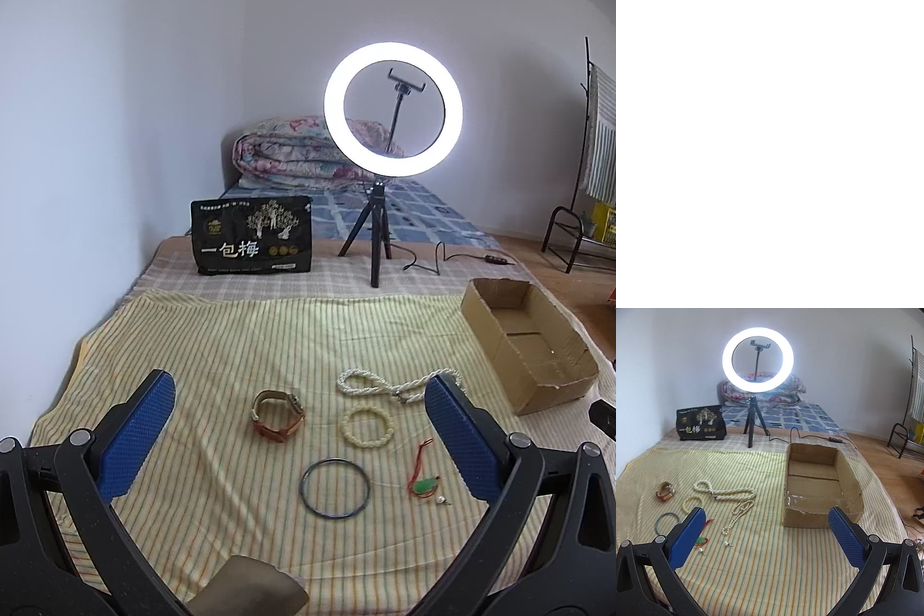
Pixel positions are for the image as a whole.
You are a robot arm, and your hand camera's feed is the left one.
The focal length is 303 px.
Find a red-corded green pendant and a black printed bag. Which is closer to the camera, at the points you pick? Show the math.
Red-corded green pendant: at (424, 485), depth ≈ 24.0 cm
Black printed bag: at (254, 235), depth ≈ 57.1 cm
Comparison: 24.0 < 57.1
Closer to the camera: red-corded green pendant
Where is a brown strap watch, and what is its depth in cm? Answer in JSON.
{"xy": [278, 416], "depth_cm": 32.3}
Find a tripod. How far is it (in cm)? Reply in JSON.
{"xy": [380, 234], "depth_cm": 56.8}
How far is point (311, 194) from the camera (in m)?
1.177
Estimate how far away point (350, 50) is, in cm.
128.0
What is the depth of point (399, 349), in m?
0.419
